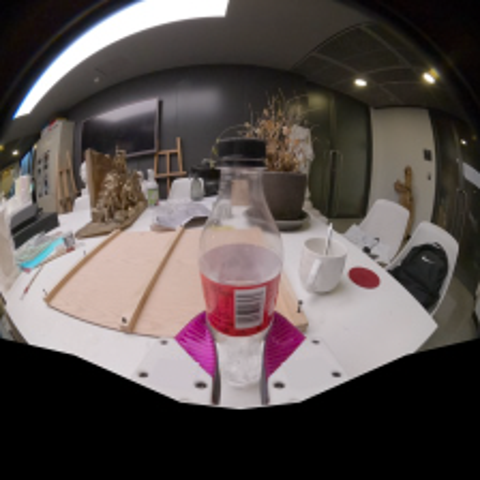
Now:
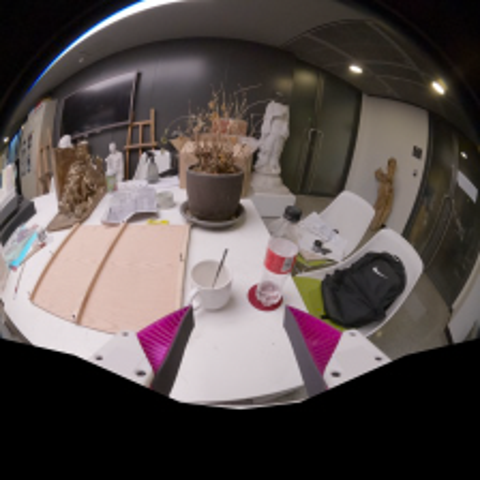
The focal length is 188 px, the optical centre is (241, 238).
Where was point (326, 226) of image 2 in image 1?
[367, 236]
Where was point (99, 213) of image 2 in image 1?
[144, 222]
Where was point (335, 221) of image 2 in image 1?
[374, 230]
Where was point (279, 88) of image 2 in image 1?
[296, 113]
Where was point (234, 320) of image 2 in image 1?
[350, 299]
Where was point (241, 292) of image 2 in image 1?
[341, 276]
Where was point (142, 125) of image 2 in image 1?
[169, 154]
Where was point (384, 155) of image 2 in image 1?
[399, 165]
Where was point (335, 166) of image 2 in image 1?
[356, 185]
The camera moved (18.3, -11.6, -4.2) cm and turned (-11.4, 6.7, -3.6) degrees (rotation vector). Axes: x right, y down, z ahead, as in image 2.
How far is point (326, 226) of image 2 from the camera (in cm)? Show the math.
In image 1: (367, 236)
Lens distortion: too large to triangulate
Estimated depth ~ 132.2 cm
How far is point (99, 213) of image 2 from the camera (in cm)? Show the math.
In image 1: (144, 222)
Lens distortion: too large to triangulate
Estimated depth ~ 70.3 cm
